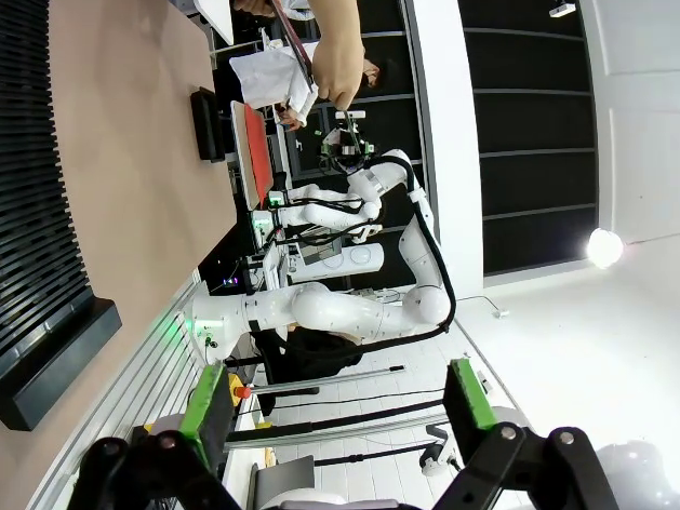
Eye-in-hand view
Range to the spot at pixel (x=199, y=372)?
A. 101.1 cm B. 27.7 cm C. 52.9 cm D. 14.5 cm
A.
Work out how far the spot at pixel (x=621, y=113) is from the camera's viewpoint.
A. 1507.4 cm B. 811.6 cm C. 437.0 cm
C.
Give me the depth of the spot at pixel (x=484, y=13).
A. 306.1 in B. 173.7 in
B.
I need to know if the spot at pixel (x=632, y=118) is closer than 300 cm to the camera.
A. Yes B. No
B.
